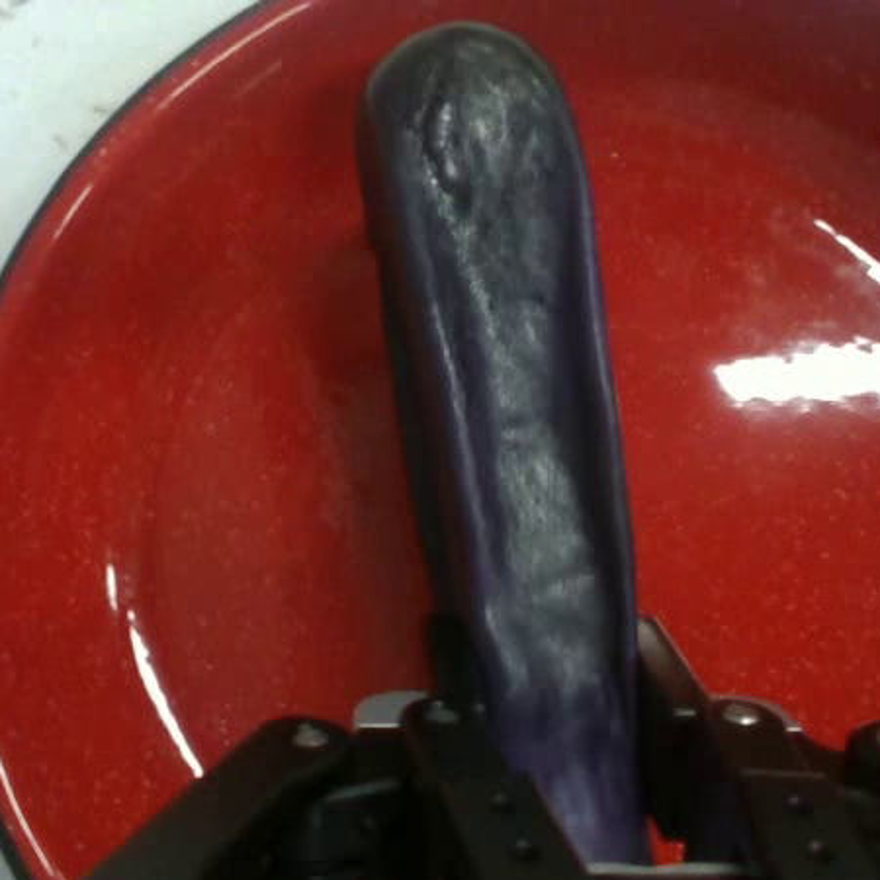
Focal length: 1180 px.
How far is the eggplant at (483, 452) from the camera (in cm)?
18.3
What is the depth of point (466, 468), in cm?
17.4
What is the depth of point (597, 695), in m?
0.168
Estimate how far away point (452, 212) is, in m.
0.180
